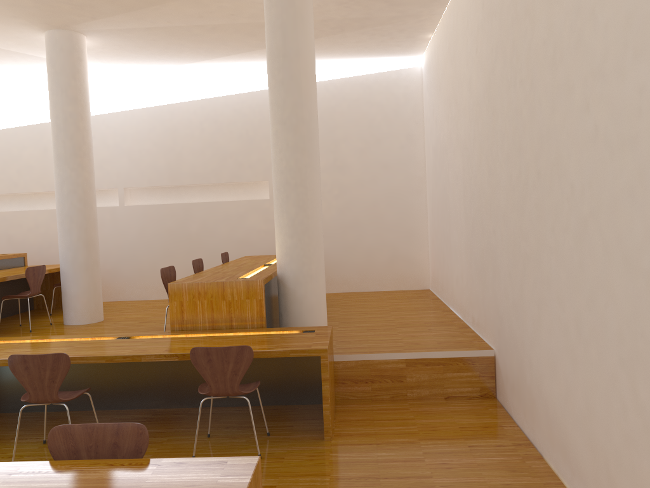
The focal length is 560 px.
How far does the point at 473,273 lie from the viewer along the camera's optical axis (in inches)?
198

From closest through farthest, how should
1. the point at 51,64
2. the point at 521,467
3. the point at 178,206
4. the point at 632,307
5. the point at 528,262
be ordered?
the point at 632,307
the point at 521,467
the point at 528,262
the point at 51,64
the point at 178,206

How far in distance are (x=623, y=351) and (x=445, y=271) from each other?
437 cm

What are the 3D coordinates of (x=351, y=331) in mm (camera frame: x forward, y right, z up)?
(5271, 253, -817)

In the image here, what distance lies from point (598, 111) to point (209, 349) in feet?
7.96

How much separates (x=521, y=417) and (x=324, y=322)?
1859mm

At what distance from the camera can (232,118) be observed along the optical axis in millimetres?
8017

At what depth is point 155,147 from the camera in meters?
8.09

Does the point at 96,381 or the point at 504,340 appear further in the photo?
the point at 96,381

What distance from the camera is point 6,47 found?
685cm

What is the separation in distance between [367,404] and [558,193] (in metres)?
2.26

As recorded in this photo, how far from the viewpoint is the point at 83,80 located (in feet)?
20.8

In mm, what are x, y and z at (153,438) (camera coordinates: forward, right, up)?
(3818, -1160, -1320)

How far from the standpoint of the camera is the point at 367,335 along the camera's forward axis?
5068 mm

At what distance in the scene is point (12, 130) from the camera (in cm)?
819

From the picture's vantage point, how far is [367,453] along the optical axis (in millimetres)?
3424

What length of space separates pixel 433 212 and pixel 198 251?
133 inches

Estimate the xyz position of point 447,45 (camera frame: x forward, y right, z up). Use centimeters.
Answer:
(584, 127, 206)

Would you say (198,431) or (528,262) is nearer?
(528,262)

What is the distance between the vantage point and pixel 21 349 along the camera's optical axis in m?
4.02

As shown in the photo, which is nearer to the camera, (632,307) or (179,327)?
(632,307)

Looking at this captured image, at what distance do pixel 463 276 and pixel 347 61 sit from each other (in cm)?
386

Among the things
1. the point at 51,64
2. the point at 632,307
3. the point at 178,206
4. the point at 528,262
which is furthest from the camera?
the point at 178,206
